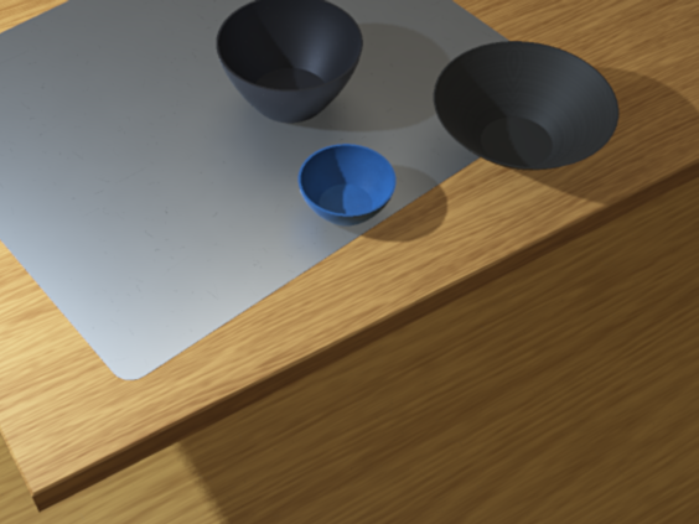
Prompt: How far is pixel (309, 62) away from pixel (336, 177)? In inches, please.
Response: 5.9

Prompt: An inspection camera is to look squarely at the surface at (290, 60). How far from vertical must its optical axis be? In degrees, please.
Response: 58

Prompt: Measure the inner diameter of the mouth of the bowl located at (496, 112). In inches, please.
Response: 6.2

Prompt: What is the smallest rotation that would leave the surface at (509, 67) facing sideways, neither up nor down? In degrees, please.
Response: 43

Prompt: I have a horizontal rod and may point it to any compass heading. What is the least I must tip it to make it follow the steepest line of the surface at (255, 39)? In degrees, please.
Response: 64

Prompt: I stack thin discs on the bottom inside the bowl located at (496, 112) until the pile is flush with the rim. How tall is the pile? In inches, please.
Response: 1.9

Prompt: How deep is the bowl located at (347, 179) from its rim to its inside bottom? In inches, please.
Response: 1.2

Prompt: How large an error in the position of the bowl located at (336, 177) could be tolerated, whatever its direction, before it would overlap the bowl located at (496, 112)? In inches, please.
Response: 2.2

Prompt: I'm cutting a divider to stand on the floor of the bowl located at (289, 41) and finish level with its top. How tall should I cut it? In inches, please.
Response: 2.5

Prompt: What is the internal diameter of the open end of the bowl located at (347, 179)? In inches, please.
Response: 3.1

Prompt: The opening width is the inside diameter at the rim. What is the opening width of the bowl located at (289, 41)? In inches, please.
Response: 5.1

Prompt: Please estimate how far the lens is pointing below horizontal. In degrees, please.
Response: 51

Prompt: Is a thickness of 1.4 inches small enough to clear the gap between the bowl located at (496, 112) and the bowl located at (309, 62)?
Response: yes

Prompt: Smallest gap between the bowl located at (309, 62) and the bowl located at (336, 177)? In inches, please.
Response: 1.8

